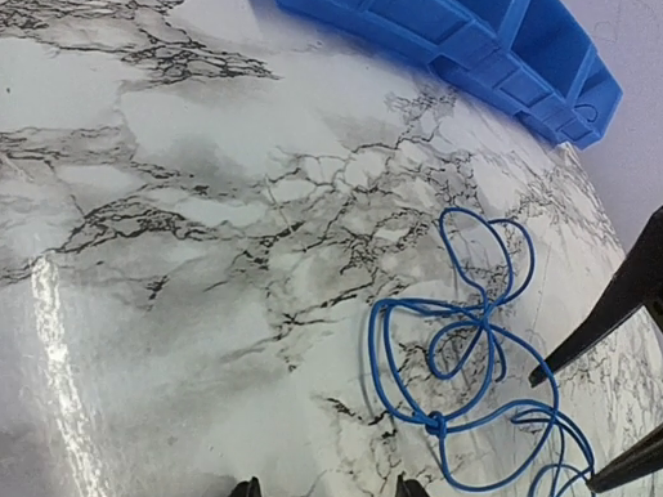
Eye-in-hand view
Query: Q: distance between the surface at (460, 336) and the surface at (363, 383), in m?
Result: 0.063 meters.
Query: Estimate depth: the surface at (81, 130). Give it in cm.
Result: 11.0 centimeters.
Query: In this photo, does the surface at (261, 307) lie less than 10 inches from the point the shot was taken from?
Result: Yep.
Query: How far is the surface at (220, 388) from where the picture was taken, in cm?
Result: 10.4 centimeters.
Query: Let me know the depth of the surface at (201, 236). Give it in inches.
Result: 4.8 inches.
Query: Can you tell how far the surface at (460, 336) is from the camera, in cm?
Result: 17.7 centimeters.
